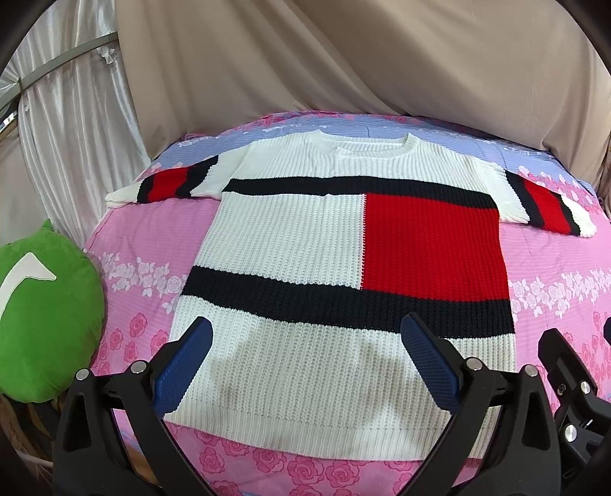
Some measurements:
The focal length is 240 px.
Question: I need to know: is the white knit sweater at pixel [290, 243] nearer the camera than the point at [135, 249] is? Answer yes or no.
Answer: yes

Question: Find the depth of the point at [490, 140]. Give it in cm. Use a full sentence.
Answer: The point at [490, 140] has a depth from the camera of 44.0 centimetres.

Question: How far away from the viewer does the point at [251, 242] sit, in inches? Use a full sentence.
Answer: Measured from the camera, the point at [251, 242] is 12.0 inches away.

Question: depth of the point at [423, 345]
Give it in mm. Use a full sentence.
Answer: Seen from the camera, the point at [423, 345] lies at a depth of 84 millimetres.

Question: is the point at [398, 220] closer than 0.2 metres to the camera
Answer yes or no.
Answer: no

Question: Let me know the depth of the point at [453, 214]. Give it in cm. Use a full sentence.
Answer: In this image, the depth of the point at [453, 214] is roughly 29.7 centimetres.

